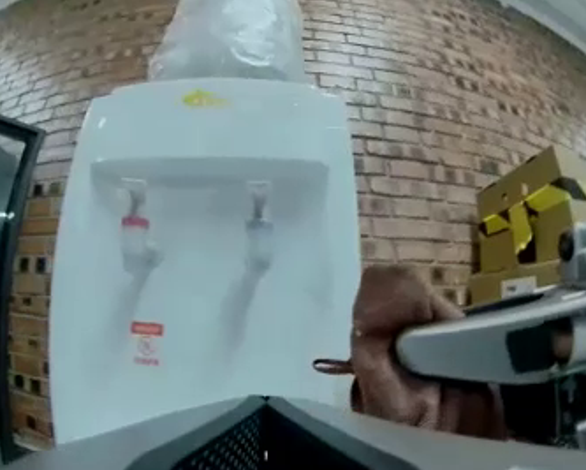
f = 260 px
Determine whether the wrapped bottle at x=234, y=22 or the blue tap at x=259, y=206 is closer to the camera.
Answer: The blue tap
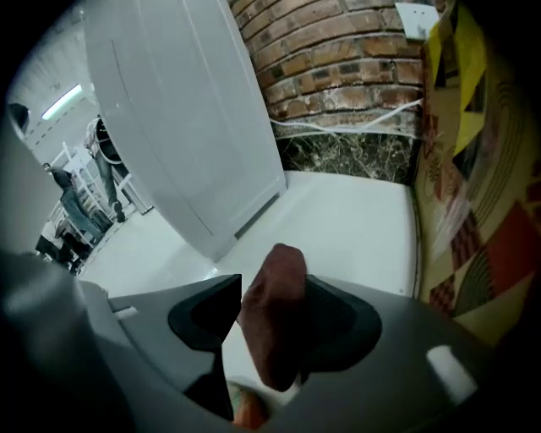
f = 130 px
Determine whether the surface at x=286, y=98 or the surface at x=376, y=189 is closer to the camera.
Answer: The surface at x=376, y=189
